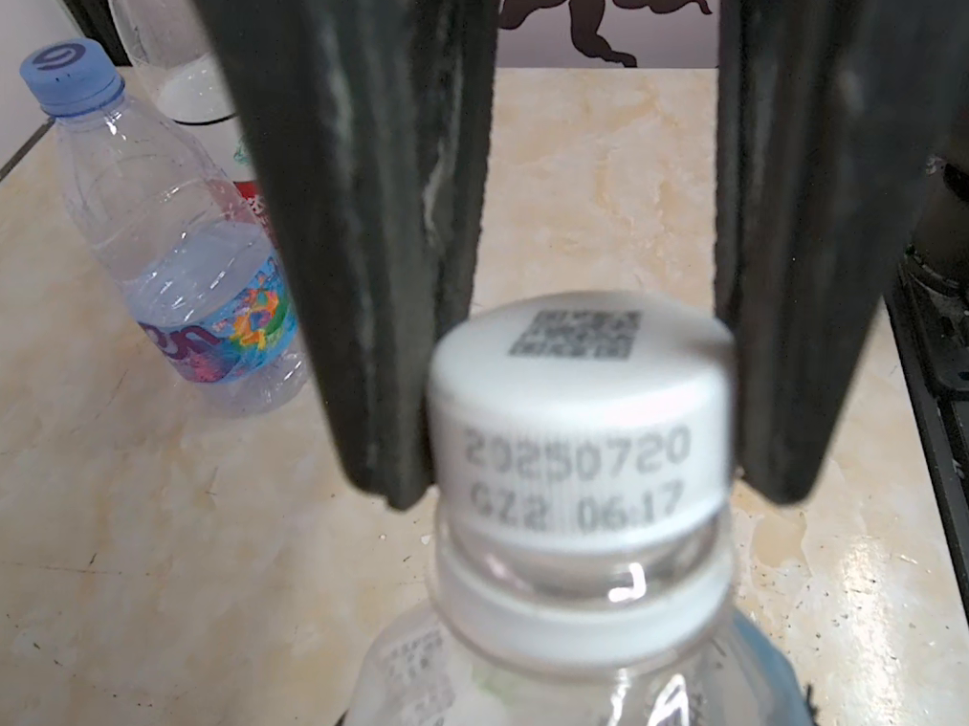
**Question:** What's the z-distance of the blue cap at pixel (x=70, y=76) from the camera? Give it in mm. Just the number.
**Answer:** 255

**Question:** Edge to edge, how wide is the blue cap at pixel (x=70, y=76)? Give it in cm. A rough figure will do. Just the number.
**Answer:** 3

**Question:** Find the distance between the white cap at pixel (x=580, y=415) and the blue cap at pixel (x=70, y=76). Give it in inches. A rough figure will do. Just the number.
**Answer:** 12

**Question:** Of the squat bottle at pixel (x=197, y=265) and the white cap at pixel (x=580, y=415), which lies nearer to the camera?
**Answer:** white cap

